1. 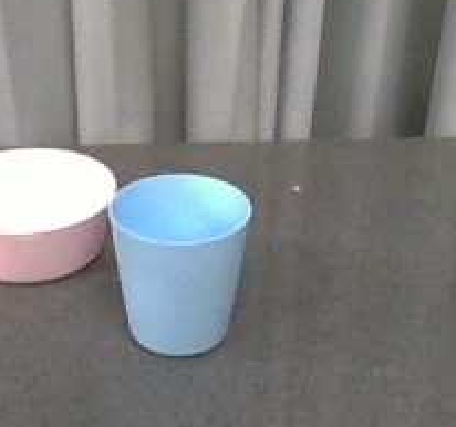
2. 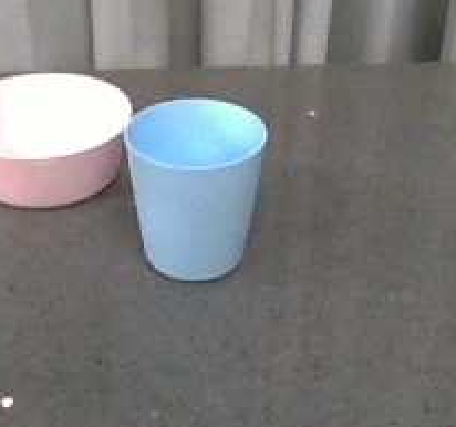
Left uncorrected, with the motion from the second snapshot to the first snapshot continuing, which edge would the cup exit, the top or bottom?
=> bottom
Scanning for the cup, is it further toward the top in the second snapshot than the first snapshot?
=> yes
